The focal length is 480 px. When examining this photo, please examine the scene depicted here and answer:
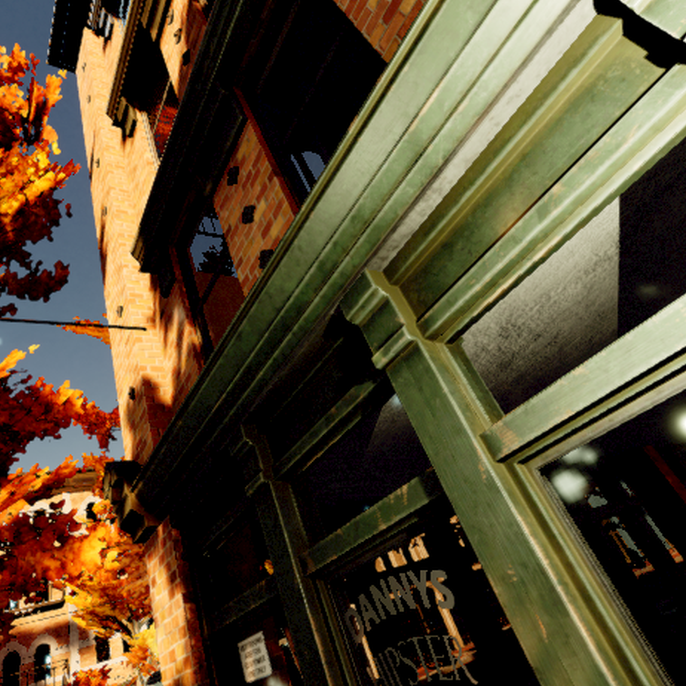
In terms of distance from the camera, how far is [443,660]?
542cm

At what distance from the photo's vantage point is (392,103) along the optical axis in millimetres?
1950

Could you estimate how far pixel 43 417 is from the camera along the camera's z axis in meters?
4.85

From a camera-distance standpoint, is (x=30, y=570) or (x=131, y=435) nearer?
(x=30, y=570)

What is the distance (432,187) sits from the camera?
202 centimetres

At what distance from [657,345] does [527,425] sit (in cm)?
48

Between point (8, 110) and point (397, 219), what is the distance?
26.0ft

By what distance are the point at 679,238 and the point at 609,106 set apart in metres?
1.85

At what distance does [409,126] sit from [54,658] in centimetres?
2174

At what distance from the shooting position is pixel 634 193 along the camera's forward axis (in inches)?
99.0

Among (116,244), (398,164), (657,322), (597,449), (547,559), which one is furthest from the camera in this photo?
(597,449)

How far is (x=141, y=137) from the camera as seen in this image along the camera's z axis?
5981mm

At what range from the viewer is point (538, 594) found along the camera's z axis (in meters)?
1.70

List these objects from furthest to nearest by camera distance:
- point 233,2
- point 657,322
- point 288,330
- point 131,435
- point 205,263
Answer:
point 205,263 → point 131,435 → point 233,2 → point 288,330 → point 657,322

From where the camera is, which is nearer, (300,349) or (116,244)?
(300,349)

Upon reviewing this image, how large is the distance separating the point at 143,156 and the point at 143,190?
478 millimetres

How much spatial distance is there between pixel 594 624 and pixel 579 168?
1.50 metres

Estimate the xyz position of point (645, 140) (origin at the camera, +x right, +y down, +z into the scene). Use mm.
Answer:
(931, -635, 1591)

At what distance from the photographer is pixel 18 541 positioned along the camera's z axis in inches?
147

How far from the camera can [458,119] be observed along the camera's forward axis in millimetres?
1885

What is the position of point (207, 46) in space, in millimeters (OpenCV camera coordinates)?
(-1134, -2450, 3802)

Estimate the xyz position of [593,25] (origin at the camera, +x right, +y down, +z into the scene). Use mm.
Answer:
(816, -1051, 1663)

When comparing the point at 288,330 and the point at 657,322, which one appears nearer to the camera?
the point at 657,322
